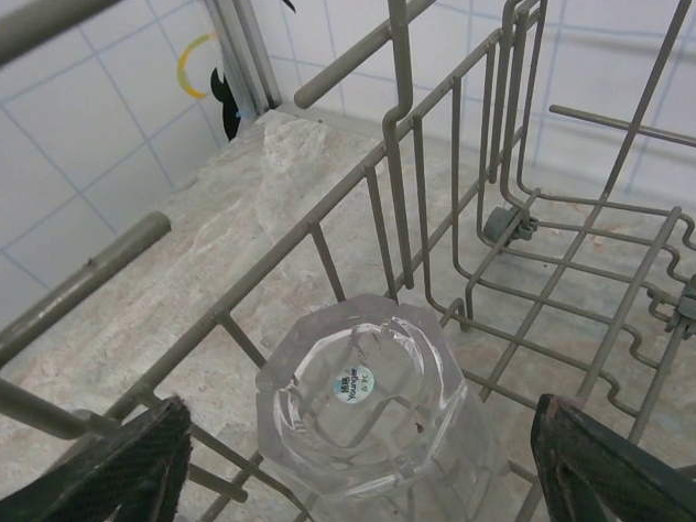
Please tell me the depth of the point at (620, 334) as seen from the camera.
Roughly 25.6 centimeters.

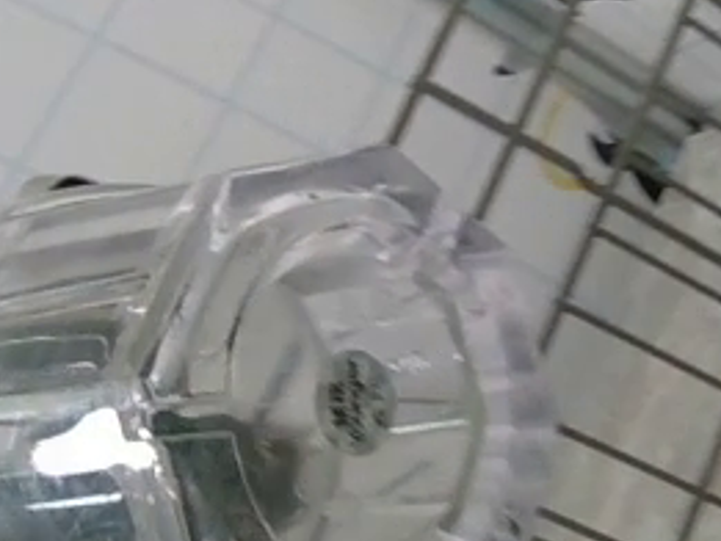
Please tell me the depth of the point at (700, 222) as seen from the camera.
Roughly 65.7 centimeters.

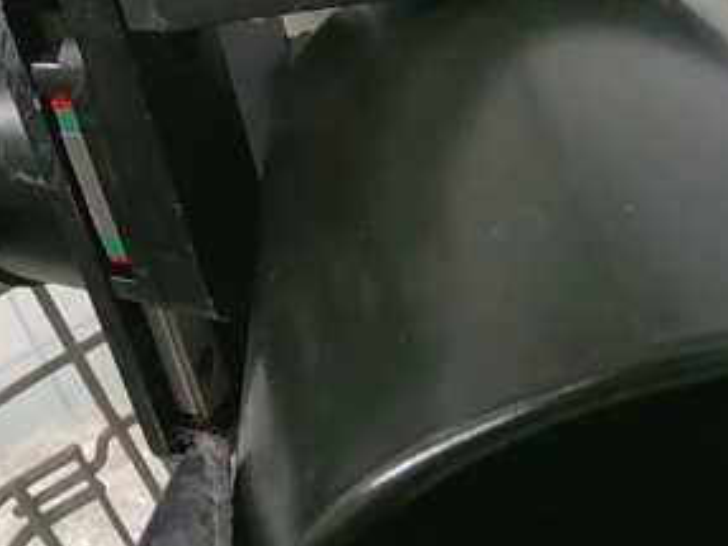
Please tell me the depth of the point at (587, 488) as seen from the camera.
Roughly 15.2 centimeters.

